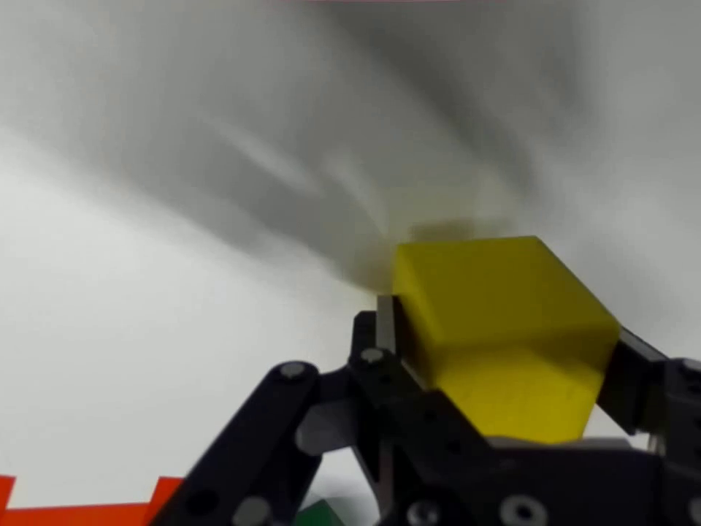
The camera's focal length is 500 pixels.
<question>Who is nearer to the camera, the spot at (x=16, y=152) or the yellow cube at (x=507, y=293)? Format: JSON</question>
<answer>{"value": "spot at (x=16, y=152)"}</answer>
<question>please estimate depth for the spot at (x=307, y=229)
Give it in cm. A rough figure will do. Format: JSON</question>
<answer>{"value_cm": 16}</answer>
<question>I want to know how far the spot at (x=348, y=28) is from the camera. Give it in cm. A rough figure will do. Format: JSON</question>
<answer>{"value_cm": 13}</answer>
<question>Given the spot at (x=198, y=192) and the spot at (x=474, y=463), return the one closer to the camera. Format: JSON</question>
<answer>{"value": "spot at (x=474, y=463)"}</answer>
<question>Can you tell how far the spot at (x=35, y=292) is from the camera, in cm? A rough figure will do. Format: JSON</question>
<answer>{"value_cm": 14}</answer>
